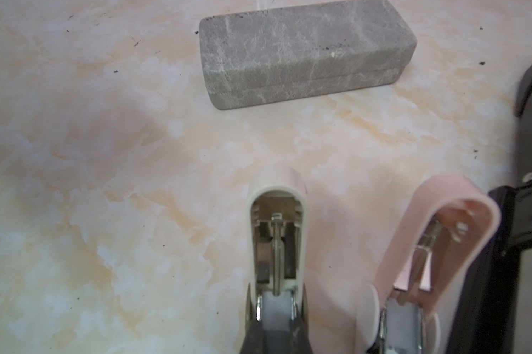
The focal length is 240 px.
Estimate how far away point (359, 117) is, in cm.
18.7
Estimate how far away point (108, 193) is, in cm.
15.7
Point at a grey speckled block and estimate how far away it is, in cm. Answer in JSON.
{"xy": [279, 54], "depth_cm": 16.7}
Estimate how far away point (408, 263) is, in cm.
9.4
